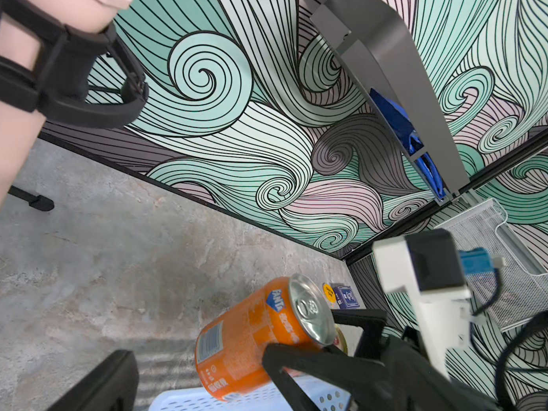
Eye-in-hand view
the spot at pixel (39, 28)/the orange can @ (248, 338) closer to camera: The spot at pixel (39, 28).
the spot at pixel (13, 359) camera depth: 8.4 in.
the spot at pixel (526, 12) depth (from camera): 18.4 in.
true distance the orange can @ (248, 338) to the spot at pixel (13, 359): 8.1 in.
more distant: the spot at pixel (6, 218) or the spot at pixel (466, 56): The spot at pixel (466, 56).
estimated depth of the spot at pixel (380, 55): 10.7 in.
